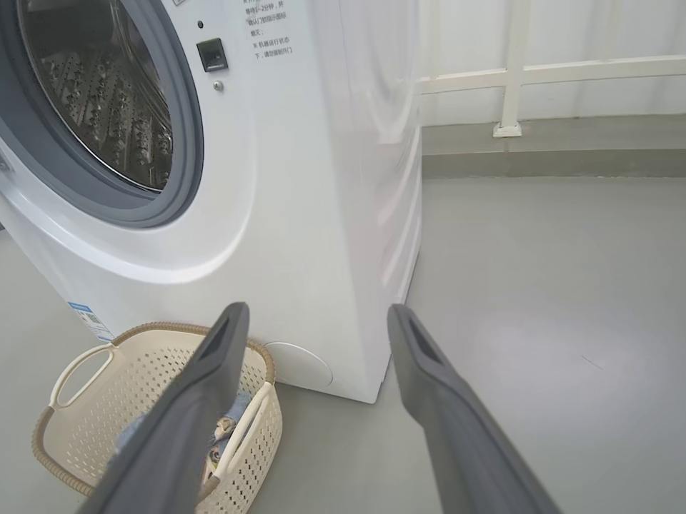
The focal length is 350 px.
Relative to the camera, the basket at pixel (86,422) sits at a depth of 44.8 cm.
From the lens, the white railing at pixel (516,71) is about 101.0 cm away.
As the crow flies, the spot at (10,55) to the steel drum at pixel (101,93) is 18.2 cm.
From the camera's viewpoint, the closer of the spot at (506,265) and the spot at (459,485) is the spot at (459,485).
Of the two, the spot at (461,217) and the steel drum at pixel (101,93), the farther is the spot at (461,217).
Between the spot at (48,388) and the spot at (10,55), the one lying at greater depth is the spot at (48,388).
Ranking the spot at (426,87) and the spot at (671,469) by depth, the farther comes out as the spot at (426,87).
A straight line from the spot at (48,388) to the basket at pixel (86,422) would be 28.7 cm long.
